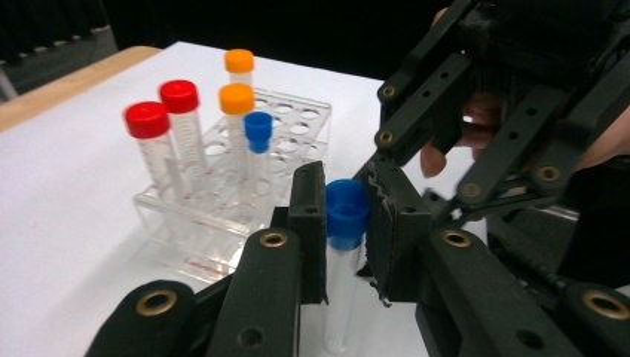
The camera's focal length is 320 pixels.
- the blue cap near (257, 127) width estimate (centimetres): 1.4
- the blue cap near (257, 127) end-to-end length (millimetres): 24
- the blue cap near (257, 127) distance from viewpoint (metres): 0.175
